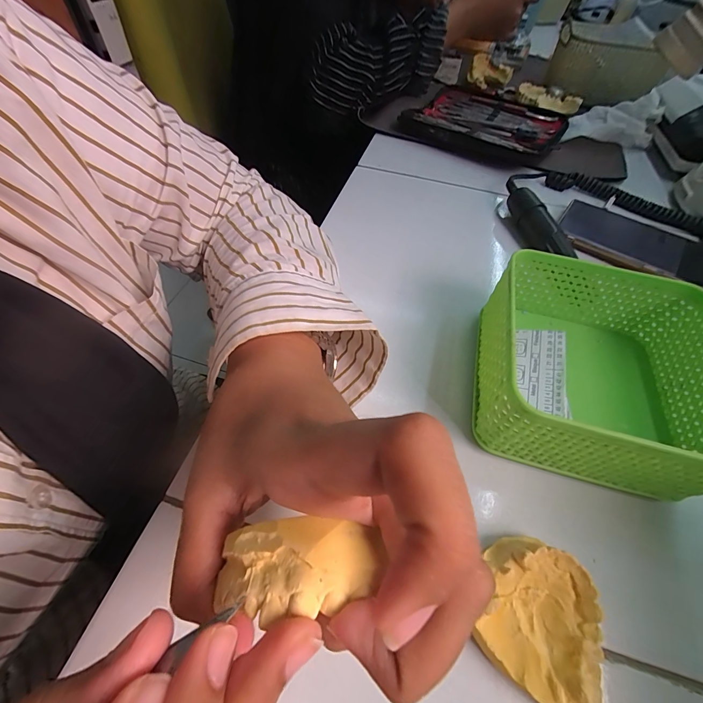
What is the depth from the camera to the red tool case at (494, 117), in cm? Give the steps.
Edges: (404, 111), (553, 146)
Physical span parallel to the image plane ≈ 21.7 cm
Span in the image = sqrt((553 - 404)^2 + (146 - 111)^2) = 153 px
Focal length ≈ 330 px
Distance = focal length * physical span / span in the image = 330 * 21.7 / 153 = 46.8 cm
